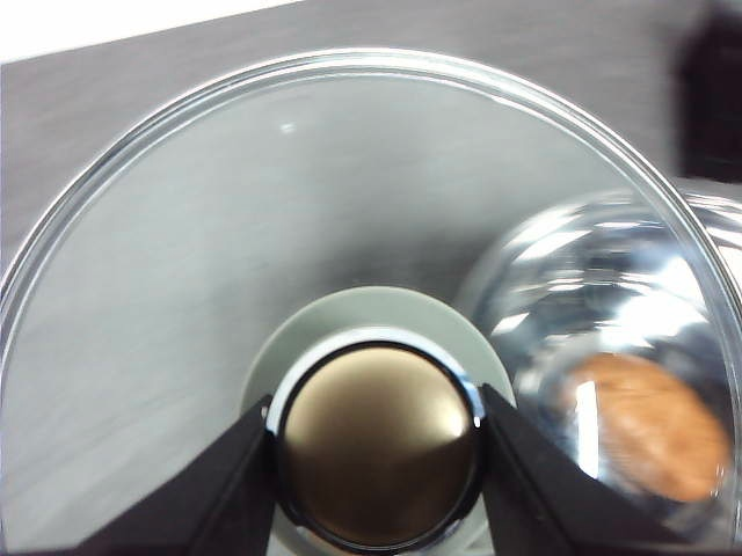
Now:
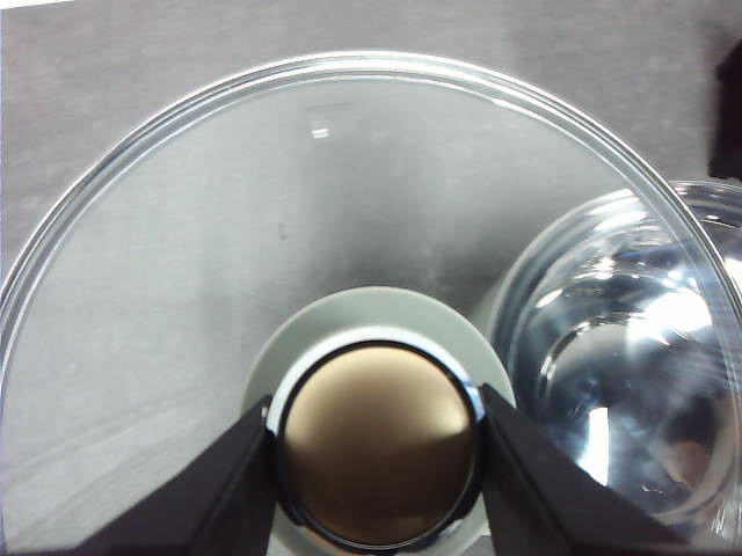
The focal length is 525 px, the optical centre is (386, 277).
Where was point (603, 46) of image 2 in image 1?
[563, 55]
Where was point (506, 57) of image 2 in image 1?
hidden
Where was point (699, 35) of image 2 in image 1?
[659, 37]
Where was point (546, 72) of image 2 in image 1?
hidden
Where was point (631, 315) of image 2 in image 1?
[599, 323]
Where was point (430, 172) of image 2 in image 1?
[398, 190]
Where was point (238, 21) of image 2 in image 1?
[203, 54]
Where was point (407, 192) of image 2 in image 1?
[375, 212]
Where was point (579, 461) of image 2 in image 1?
hidden
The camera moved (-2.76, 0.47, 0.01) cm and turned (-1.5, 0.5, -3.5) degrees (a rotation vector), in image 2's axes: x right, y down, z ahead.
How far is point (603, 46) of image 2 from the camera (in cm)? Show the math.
Same point in image 1: (563, 55)
Lens distortion: small
With the camera's turn undone = (563, 55) rotated by (1.5, -0.5, 3.5) degrees = (574, 51)
Disparity in x = 574 - 603 = -29 px
Pixels from centre = 574 - 386 = 188 px
Depth = (focal length * move right - pixels from centre * move ahead) / disparity = (525 * (-2.76) - 188 * 0.01) / (-29) = (-1449 - 1.88) / (-29) = -1450.88 / (-29) = 50.0 cm
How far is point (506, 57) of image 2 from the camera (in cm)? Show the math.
Same point in image 1: hidden, so can't triangulate
Depth: about 50.4 cm
